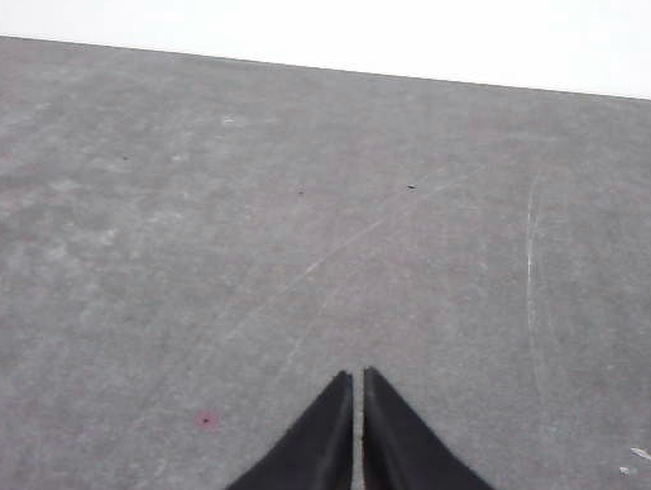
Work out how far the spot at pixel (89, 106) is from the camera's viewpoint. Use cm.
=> 54.7 centimeters.
